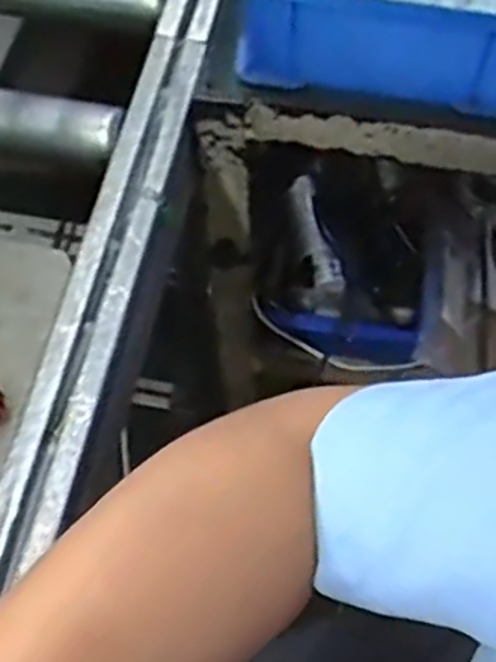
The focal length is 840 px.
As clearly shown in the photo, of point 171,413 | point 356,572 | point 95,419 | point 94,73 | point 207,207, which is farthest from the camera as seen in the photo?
point 171,413

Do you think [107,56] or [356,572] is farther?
[107,56]

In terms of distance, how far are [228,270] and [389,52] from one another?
0.953ft

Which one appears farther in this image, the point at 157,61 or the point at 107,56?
the point at 107,56

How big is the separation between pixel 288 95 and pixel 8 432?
0.969ft

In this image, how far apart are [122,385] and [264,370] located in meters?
0.46

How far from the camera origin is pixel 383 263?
91.0 cm

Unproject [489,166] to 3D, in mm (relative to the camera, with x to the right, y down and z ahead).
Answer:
(176, -119, 609)

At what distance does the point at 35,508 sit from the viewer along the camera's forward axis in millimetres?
456

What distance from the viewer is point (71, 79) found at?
3.339ft

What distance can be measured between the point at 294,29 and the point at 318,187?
0.35 metres

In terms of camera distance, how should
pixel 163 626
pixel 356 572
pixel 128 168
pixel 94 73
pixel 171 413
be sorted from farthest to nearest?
pixel 171 413
pixel 94 73
pixel 128 168
pixel 356 572
pixel 163 626

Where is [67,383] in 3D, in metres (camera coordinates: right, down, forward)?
(-0.105, 0.031, 0.491)

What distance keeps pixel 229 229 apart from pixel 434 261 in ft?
0.99

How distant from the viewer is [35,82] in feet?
3.36

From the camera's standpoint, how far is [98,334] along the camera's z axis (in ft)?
1.67

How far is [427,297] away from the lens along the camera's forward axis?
0.91 metres

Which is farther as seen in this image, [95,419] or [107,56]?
[107,56]

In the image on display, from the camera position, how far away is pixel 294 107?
0.60 m

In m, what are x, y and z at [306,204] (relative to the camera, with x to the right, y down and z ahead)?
(0.063, -0.135, 0.904)

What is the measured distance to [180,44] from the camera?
0.64 meters

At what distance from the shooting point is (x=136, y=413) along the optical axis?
1192 mm

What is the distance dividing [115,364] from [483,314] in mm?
597
